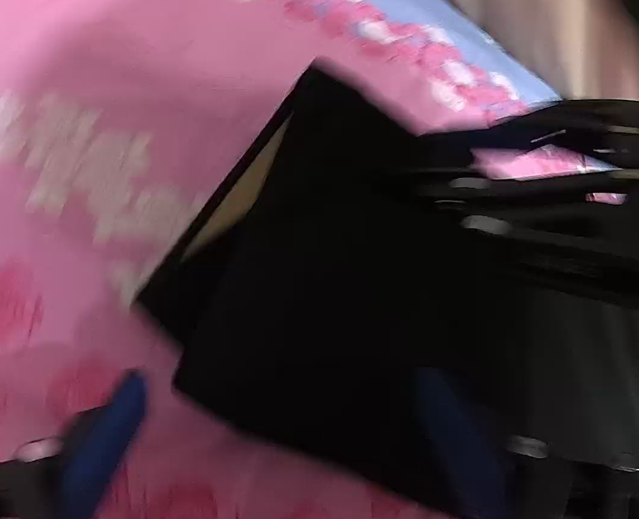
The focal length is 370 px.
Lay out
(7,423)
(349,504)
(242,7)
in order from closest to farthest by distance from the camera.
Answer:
(7,423), (349,504), (242,7)

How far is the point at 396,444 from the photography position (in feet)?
0.498

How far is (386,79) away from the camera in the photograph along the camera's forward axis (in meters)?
0.265

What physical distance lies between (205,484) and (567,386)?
0.227 metres

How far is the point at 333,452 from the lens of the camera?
145 millimetres

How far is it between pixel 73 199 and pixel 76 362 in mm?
76

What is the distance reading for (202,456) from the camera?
12.8 cm

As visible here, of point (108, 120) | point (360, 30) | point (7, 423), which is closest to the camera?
point (7, 423)

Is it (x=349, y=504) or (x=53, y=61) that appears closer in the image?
(x=349, y=504)

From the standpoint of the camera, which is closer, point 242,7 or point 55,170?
point 55,170

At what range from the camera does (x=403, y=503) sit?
14.8 cm

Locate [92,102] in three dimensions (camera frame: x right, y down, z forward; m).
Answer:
(-0.126, -0.091, 0.169)

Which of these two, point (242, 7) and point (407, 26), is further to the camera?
point (407, 26)

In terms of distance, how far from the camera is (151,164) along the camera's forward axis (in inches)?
6.61

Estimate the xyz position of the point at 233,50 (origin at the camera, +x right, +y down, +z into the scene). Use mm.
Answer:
(-56, -143, 221)

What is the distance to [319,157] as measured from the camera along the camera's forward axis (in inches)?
7.42

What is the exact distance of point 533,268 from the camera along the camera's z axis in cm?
14.4

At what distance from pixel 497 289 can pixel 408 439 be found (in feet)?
0.339

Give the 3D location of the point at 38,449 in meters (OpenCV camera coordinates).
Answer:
(-0.064, 0.044, 0.059)

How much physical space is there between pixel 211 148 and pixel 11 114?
127 mm

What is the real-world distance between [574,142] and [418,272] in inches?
3.98

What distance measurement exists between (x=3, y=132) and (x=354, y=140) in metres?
0.201

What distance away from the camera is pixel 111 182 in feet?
0.515
